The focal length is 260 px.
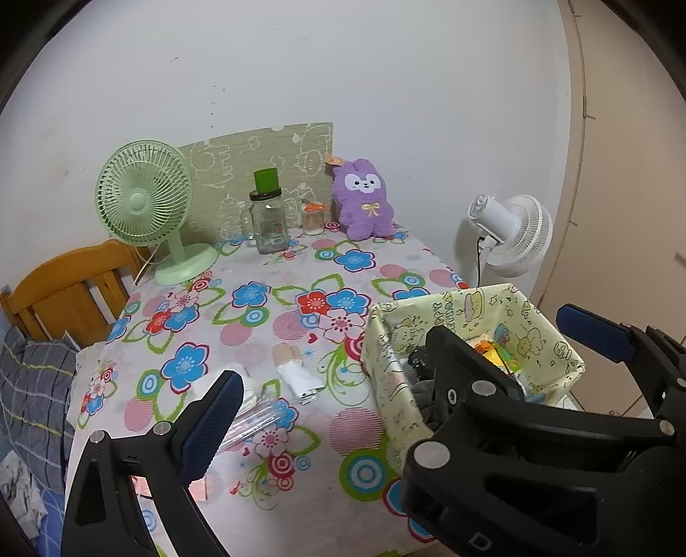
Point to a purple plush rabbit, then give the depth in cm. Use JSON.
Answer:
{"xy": [365, 202], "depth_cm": 58.8}

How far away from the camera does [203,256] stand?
0.55 m

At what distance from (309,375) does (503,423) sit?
26.9 cm

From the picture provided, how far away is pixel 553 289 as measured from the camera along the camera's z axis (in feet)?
3.31

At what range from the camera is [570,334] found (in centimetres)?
11.4

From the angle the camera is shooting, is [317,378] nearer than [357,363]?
Yes

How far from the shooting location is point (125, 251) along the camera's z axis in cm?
52.9

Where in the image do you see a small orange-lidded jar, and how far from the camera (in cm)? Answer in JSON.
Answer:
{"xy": [313, 219], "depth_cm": 62.4}

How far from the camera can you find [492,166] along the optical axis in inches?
29.29

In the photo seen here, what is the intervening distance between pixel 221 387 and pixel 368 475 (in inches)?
7.69

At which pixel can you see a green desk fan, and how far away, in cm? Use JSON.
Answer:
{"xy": [146, 202], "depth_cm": 34.8}

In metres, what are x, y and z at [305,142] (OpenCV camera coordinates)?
(-0.104, -0.398, 0.579)

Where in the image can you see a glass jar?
(268,223)

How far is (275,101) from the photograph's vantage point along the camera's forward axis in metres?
0.49

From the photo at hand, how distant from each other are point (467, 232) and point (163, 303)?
0.96 meters

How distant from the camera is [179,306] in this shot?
433 millimetres

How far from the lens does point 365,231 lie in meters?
0.60

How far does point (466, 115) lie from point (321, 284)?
0.71 metres

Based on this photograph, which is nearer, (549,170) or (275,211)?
(275,211)

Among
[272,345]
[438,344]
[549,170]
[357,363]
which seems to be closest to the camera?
[438,344]

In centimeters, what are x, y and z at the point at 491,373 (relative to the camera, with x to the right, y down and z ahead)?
(4.3, 2.2, 6.7)
